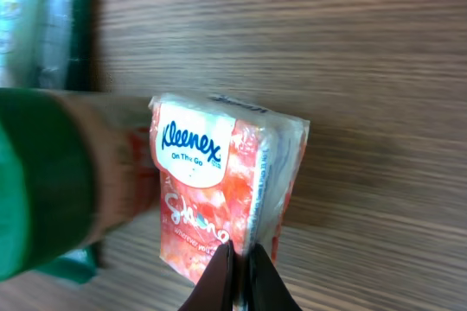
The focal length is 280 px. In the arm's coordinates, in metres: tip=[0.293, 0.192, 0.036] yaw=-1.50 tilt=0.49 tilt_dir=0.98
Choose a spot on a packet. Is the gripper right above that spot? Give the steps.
Packet: pixel (227, 143)
Where the gripper would land: (279, 214)
Error right in the picture ≈ -0.002 m
Error up in the picture ≈ 0.039 m
Picture right, in the arm's axes = (cos(yaw), sin(yaw)) = (cos(-1.50), sin(-1.50)) = (0.071, -0.997)
Picture up, in the arm's axes = (-sin(yaw), cos(yaw)) = (0.997, 0.071)
Move = error right × picture right + error up × picture up = -0.002 × (0.071, -0.997) + 0.039 × (0.997, 0.071) = (0.039, 0.005) m
Target = tip + move = (0.293, 0.192) + (0.039, 0.005) = (0.332, 0.197) m
Length of the move = √(0.039² + 0.005²) = 0.039 m
Lined up (within 0.02 m)? 0.039 ≥ 0.02, so no
